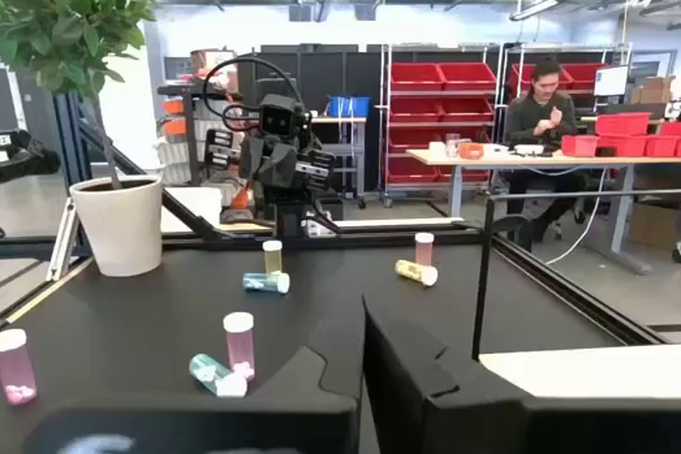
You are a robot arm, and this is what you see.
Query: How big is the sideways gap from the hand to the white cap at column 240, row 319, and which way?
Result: 3.3 inches to the left.
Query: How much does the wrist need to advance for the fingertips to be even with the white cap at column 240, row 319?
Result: ~9.6 inches.
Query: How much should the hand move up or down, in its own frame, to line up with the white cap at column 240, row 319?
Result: 6.1 inches down.
